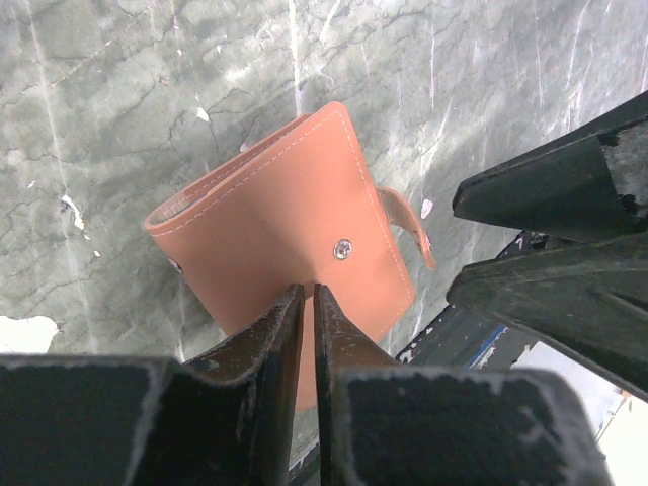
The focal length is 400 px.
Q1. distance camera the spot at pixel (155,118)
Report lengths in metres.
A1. About 0.119 metres.

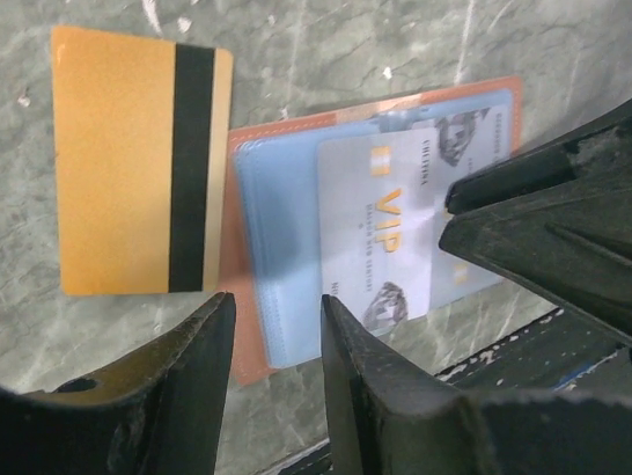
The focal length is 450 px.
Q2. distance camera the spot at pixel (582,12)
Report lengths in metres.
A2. About 0.224 metres.

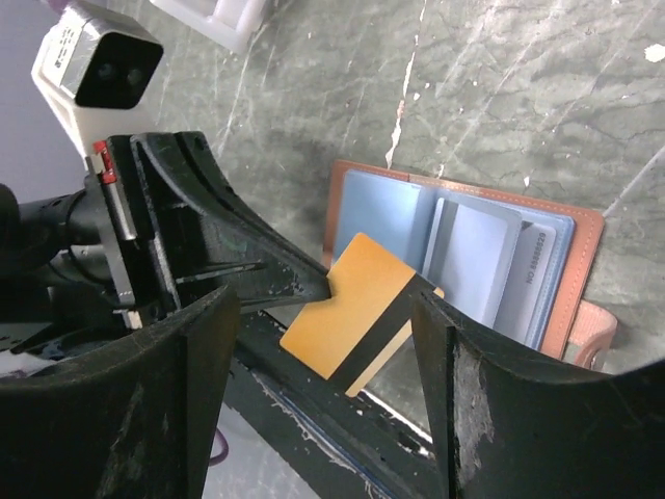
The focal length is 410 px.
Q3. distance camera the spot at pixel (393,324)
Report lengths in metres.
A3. About 0.212 metres.

